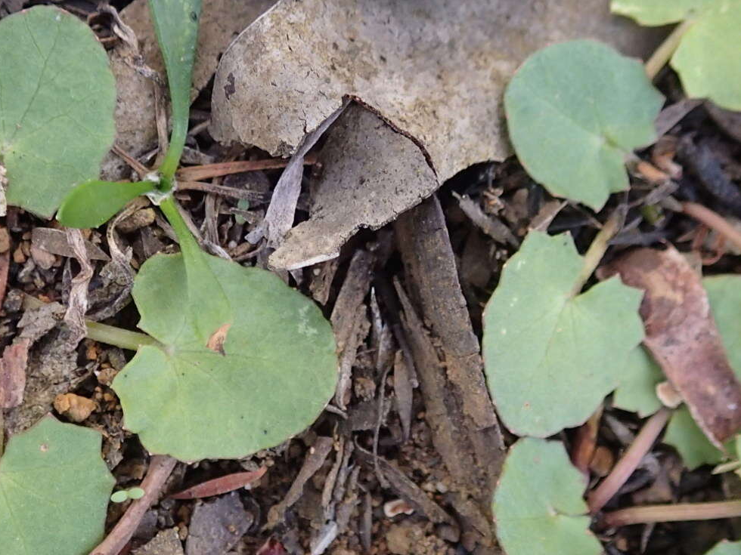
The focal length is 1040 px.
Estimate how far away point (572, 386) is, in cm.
13.2
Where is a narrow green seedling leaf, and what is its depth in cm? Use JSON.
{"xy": [175, 26], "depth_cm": 12.3}
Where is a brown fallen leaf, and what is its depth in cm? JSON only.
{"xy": [686, 339], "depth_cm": 13.4}
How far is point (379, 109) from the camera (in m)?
0.124
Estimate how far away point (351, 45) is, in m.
0.126
